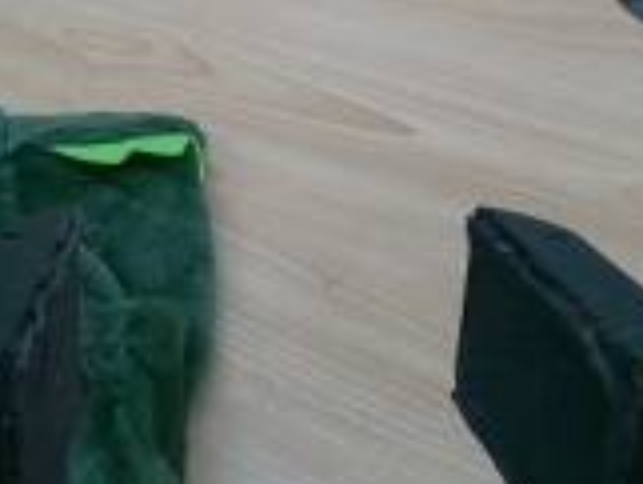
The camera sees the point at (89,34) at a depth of 30.5 centimetres.
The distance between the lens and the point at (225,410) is 21.6 centimetres.
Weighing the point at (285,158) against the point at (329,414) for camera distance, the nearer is the point at (329,414).
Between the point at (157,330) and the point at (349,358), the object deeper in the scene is the point at (349,358).
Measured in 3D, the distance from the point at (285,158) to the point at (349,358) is 7.2 centimetres.
